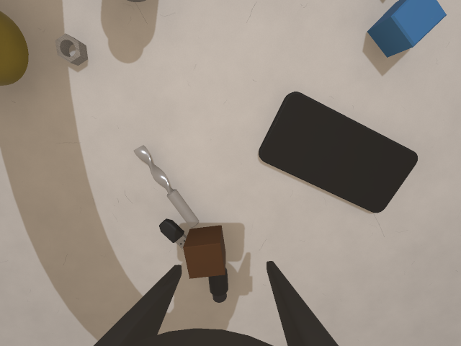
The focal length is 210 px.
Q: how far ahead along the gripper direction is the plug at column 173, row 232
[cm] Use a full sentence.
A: In the pointing direction, the distance still to close between the jaws and the plug at column 173, row 232 is 7.4 cm.
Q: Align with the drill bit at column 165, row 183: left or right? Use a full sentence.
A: In this image, the drill bit at column 165, row 183 sits on the gripper's left.
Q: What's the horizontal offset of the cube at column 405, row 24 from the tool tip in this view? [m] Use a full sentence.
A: The side-to-side move that centers the gripper on the cube at column 405, row 24 is 0.135 m right.
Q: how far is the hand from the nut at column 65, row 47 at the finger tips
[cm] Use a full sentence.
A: From the fingertips, the distance to the nut at column 65, row 47 comes to 22.6 cm.
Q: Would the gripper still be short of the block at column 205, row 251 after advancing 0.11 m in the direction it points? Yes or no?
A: No.
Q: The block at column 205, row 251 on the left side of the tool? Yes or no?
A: Yes.
